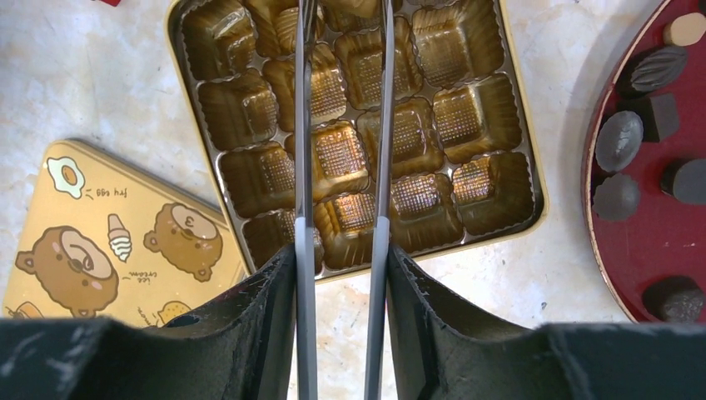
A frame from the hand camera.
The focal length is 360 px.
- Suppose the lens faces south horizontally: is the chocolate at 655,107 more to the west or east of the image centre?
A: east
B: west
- B
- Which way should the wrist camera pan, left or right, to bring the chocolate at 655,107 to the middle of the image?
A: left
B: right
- B
